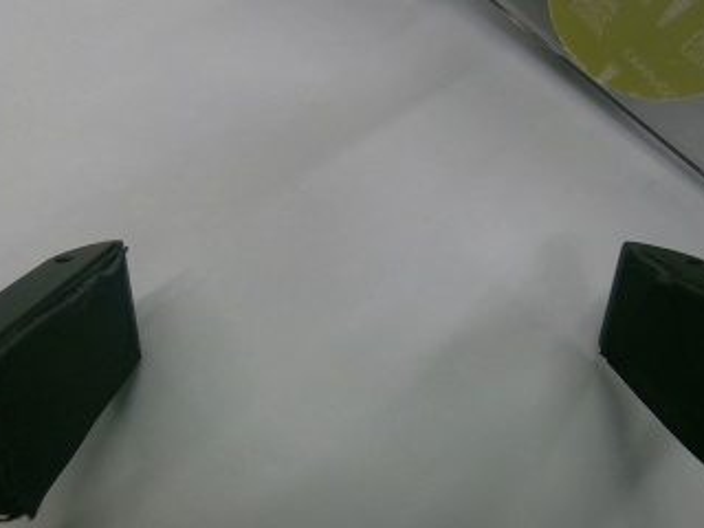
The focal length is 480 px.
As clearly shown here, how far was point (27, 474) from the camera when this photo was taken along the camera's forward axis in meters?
0.058

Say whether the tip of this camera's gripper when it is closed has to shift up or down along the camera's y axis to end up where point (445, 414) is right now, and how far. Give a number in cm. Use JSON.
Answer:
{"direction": "down", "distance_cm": 2.2}

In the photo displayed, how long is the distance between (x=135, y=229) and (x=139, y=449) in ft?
0.151

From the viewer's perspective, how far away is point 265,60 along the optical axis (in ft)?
0.415

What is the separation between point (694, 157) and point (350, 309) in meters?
0.098

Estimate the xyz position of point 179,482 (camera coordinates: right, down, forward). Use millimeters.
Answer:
(-31, 39, 83)

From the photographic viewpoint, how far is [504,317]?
10.1cm

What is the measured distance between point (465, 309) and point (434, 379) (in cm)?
1.7

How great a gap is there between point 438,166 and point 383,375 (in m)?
0.053

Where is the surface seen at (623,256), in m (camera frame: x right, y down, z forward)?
(0.046, -0.001, 0.083)

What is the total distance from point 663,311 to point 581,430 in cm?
3.1

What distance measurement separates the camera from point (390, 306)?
100 mm

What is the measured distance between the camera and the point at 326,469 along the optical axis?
3.39 inches

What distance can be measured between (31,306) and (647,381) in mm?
93

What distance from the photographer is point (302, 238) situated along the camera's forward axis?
0.105 metres

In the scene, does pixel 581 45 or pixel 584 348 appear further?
pixel 581 45

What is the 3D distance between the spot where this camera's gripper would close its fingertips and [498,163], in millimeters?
43

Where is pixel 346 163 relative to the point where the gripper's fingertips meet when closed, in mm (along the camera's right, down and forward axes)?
(-8, -31, 2)

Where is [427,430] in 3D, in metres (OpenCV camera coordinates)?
(0.014, 0.031, 0.091)

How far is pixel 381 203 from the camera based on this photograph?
111mm

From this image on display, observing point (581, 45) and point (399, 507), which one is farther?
point (581, 45)

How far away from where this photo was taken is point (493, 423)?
0.092 m

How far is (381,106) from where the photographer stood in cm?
12.3

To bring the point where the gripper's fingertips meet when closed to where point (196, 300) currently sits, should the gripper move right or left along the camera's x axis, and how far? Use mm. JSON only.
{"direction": "left", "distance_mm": 39}
